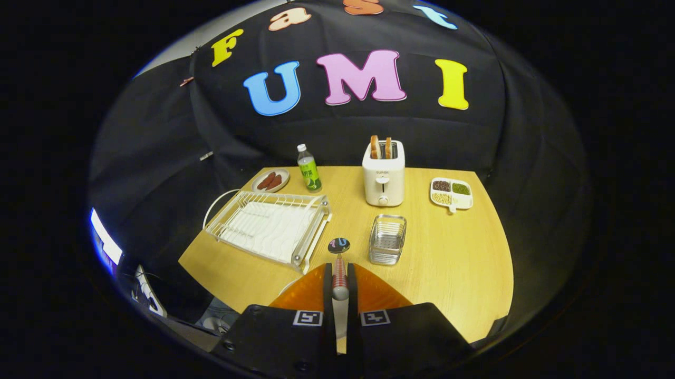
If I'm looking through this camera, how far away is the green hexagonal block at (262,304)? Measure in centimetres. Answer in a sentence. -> I'd need a view that shows the green hexagonal block, and this one doesn't.
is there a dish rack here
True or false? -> true
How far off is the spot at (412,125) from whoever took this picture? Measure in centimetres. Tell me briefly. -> Depth: 66.3 centimeters.
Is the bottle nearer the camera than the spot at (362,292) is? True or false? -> false
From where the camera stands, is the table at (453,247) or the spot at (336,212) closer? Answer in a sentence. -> The table at (453,247) is in front.
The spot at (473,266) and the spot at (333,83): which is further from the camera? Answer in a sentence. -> I think the spot at (333,83).
